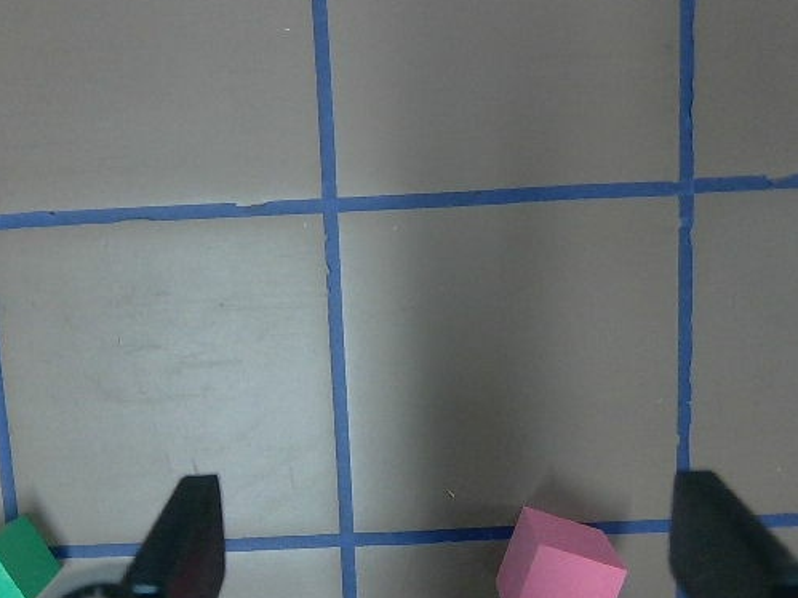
To avoid crossing, the arm entering from the image's right edge should take which object, the pink cube seen at (x=562, y=576) or the green cube seen at (x=3, y=571)? the pink cube
Would the pink cube seen at (x=562, y=576) appear on the left or right if this photo were shown unmirrored? right
Scanning sideways across the image, starting from which edge, right or left, would the green cube seen at (x=3, y=571) turn up sooner? left
